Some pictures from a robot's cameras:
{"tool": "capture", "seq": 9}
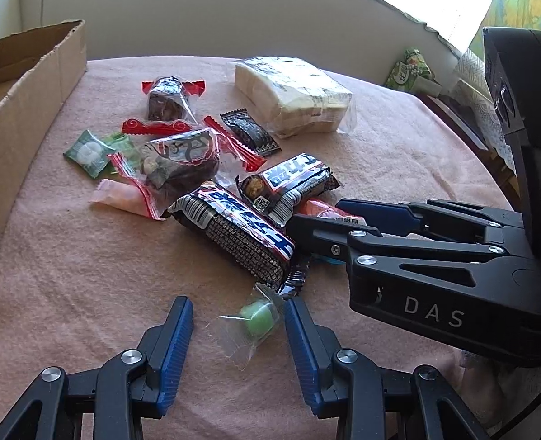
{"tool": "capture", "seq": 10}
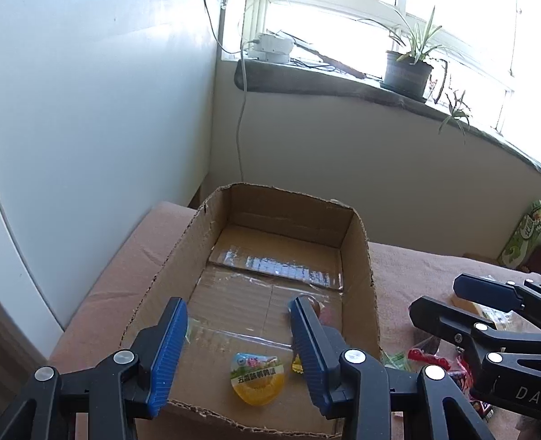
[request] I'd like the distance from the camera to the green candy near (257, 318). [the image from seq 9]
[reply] About 116 mm.
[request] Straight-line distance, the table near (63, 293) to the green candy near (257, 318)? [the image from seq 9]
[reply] I get 92 mm.
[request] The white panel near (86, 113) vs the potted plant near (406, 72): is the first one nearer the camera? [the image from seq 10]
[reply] Yes.
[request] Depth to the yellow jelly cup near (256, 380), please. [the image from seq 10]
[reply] 176 mm.
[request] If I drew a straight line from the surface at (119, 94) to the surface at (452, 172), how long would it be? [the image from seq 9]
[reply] Close to 381 mm.
